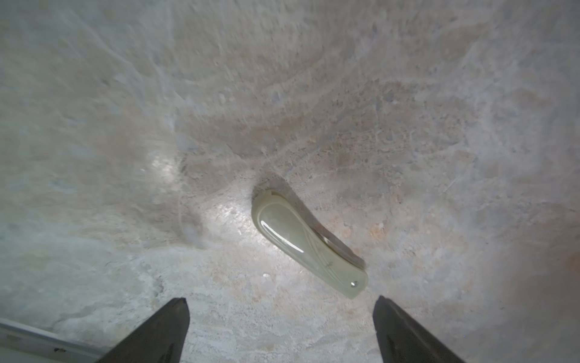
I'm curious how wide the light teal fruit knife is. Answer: 19 millimeters
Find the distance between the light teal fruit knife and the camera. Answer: 108 millimeters
